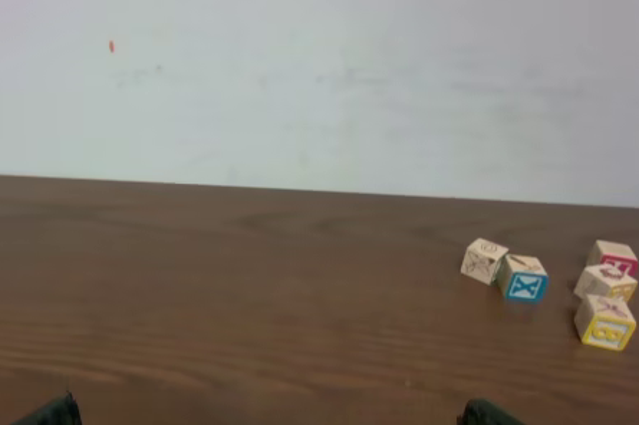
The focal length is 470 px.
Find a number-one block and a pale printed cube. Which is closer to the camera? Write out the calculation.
Number-one block: at (523, 274), depth ≈ 40.3 cm
Pale printed cube: at (603, 320), depth ≈ 35.4 cm
Comparison: 35.4 < 40.3
Closer: pale printed cube
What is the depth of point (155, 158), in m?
0.61
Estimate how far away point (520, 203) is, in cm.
58.9
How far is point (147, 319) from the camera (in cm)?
37.7
